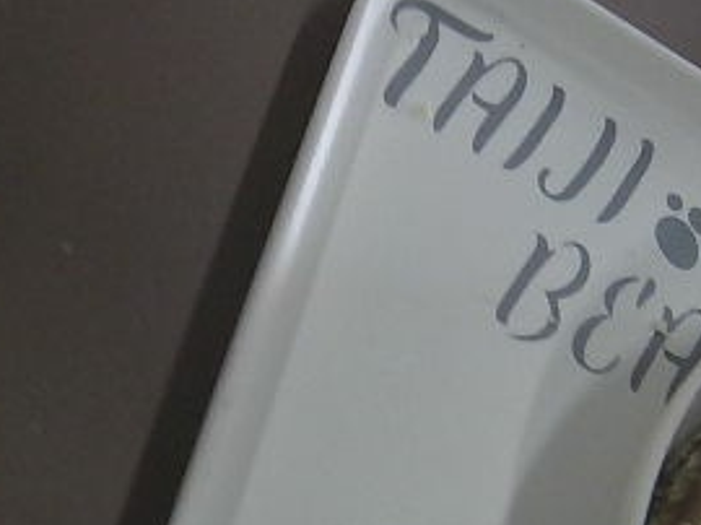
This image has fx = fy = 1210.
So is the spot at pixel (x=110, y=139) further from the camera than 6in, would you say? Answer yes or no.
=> yes
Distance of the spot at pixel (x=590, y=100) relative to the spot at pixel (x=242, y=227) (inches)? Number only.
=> 4.1
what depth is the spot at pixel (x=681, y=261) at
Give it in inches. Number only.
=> 12.4
